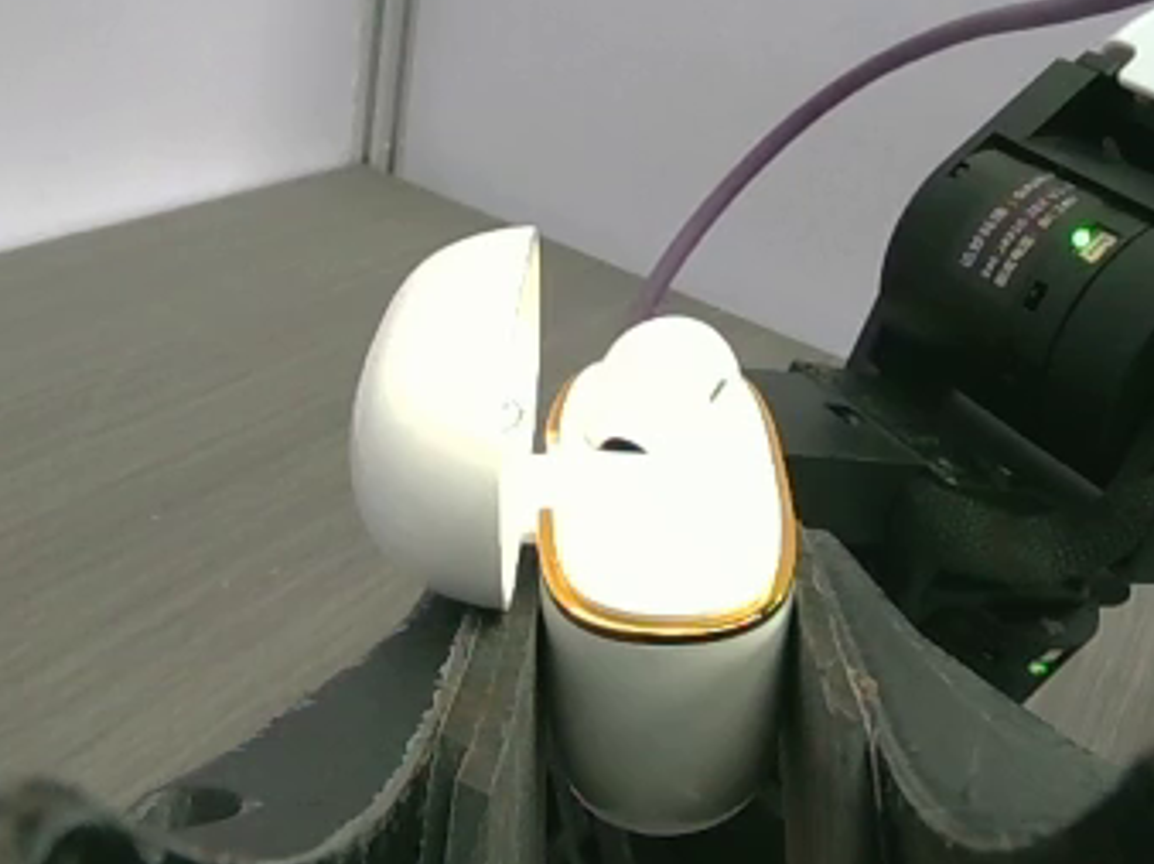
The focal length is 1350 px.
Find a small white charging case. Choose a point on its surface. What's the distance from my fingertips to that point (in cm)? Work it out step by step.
Where the fingertips would meet: pixel (666, 554), depth ≈ 14.9 cm
Small white charging case: pixel (650, 500), depth ≈ 11.6 cm
Ahead = object depth - fingertip depth = 11.6 - 14.9 = -3.3 cm
Right of the fingertips ≈ -0.1 cm
Down from the fingertips ≈ -0.9 cm
Total distance = sqrt(ahead^2 + right^2 + down^2) = sqrt((-3.3)^2 + (-0.1)^2 + (-0.9)^2) = 3.4 cm
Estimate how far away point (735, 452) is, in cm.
12.3
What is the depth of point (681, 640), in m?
0.11
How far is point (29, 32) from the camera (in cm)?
76.9
